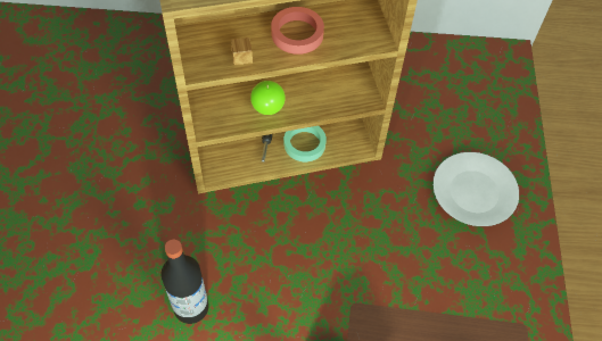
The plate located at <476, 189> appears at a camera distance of 1.69 metres.
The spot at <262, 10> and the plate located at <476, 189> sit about 0.68 metres from each other.
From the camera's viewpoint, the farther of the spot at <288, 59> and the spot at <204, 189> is the spot at <204, 189>.
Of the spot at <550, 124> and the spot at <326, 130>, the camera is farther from the spot at <550, 124>.
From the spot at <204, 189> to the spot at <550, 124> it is 1.50 metres.
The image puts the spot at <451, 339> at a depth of 1.50 metres.
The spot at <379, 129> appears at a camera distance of 1.64 metres.
